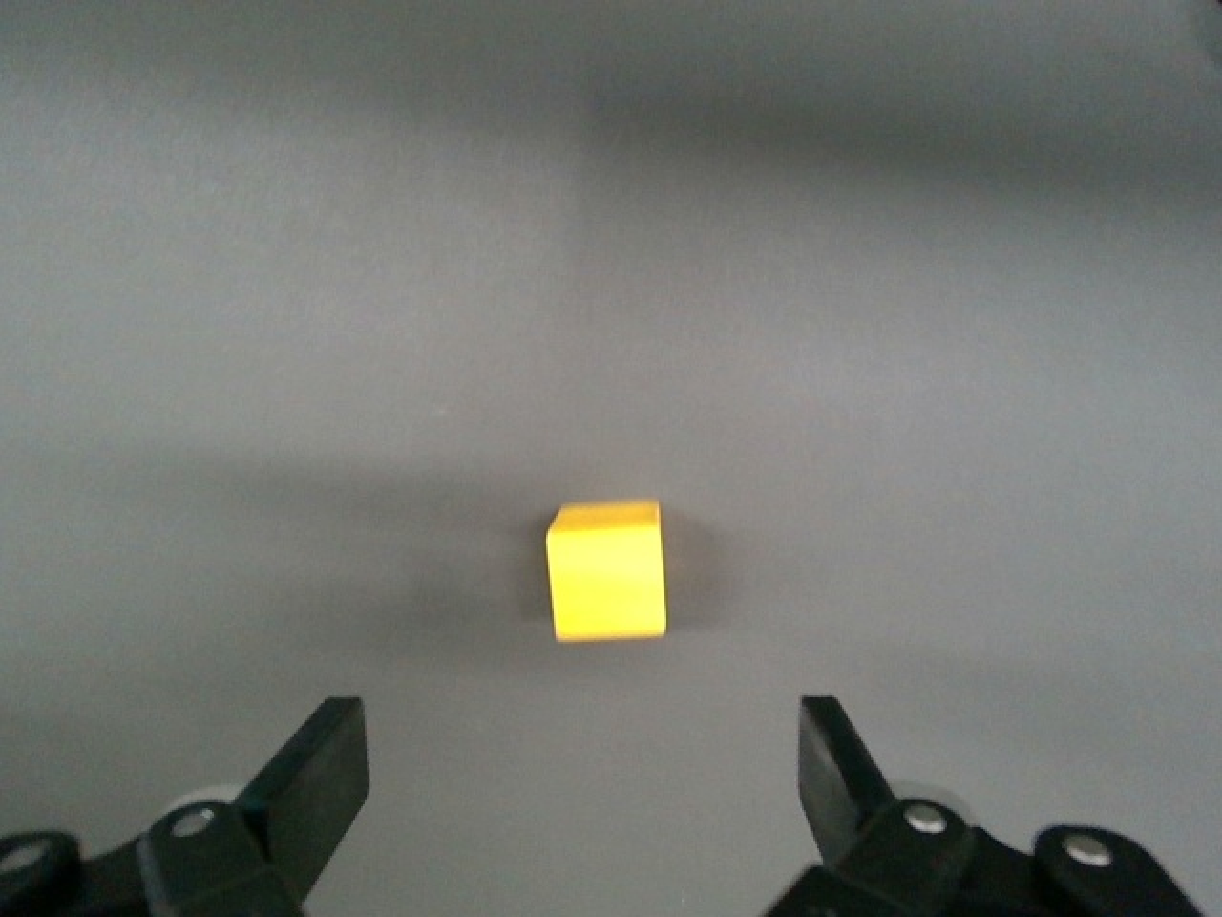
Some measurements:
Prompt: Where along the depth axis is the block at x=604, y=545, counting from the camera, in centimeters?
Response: Approximately 32.4 cm.

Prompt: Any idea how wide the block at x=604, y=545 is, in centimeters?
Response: I'd estimate 5.0 cm.

